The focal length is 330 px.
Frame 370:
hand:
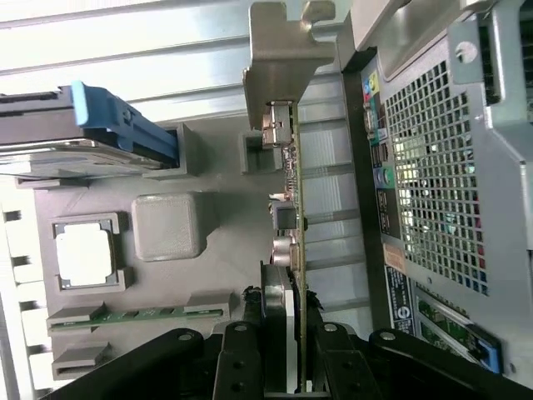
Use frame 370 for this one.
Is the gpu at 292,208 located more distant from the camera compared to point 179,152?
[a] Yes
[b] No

[b] No

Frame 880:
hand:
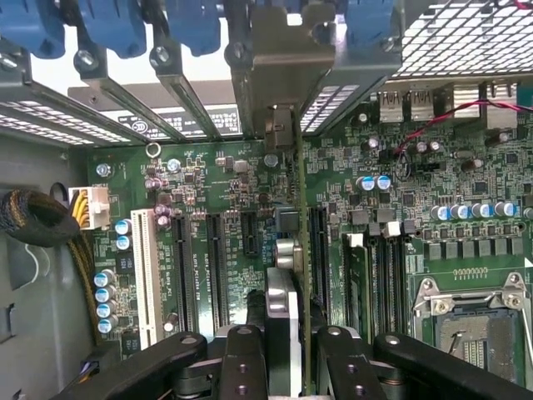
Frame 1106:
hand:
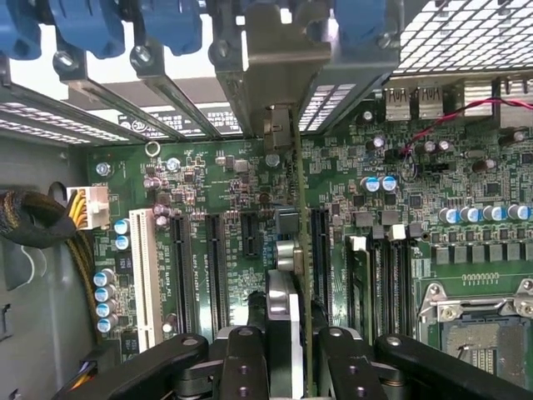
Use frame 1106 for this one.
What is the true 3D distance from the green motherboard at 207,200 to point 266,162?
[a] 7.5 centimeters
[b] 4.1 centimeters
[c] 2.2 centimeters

[b] 4.1 centimeters

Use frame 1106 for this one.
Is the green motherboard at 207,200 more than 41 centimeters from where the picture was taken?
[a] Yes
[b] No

[b] No

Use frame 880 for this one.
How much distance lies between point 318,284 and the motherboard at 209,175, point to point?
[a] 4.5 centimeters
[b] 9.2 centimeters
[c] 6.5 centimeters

[b] 9.2 centimeters

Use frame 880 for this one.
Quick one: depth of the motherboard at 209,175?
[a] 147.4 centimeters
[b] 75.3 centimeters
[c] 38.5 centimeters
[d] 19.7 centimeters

[d] 19.7 centimeters

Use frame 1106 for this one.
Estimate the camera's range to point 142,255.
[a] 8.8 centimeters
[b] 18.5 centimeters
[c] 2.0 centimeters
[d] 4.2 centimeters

[b] 18.5 centimeters

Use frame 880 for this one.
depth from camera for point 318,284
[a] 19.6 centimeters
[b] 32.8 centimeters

[a] 19.6 centimeters

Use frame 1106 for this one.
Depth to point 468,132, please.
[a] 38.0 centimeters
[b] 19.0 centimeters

[b] 19.0 centimeters

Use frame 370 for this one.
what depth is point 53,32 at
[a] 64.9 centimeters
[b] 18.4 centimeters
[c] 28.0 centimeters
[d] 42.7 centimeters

[c] 28.0 centimeters

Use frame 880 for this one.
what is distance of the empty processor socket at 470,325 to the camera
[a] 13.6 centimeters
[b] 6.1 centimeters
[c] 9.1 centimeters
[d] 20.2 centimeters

[d] 20.2 centimeters

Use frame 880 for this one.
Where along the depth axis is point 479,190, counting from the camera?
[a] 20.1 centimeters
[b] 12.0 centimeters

[a] 20.1 centimeters

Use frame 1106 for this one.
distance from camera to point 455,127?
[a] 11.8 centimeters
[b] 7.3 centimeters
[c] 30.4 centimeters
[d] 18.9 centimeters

[d] 18.9 centimeters

